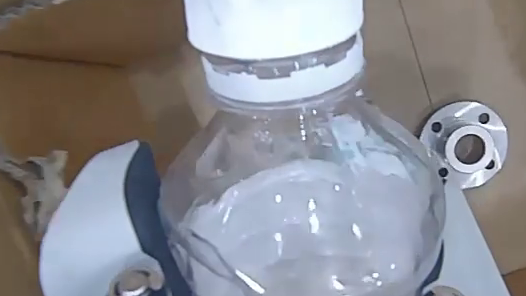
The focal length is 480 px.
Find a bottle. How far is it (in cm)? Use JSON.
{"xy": [304, 208], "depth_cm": 9.3}
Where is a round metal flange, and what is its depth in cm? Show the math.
Position in the image: (464, 135)
Edge pixels: (447, 105), (489, 179)
Apparent size = √((489 − 447)² + (179 − 105)²) = 85 px
True size ≈ 5.4 cm
Distance = focal length × true size ÷ apparent size = 480 × 5.4 ÷ 85 = 30.5 cm
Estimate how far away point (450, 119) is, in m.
0.301
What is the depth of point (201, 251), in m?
0.098
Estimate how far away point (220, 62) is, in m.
0.094
